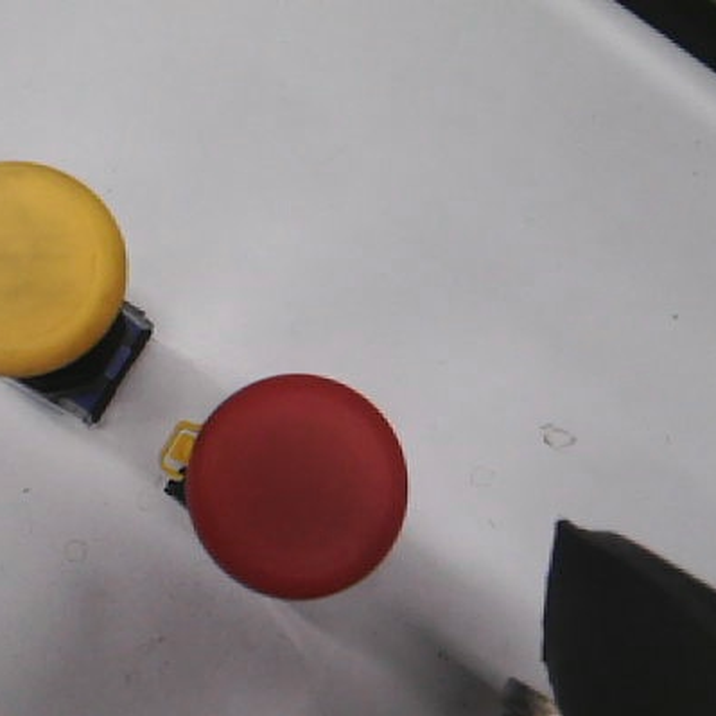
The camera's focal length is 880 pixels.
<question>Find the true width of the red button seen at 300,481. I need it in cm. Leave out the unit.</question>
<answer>3.9</answer>
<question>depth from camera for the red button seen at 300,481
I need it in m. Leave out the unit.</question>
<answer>0.150</answer>
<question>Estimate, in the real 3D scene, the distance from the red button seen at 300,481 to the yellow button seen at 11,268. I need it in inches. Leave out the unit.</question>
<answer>2.4</answer>
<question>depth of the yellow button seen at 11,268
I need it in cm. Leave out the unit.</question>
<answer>15.1</answer>
